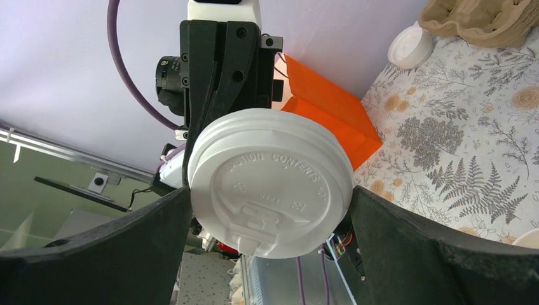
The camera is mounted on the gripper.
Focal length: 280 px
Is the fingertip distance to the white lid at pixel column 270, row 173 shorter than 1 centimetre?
No
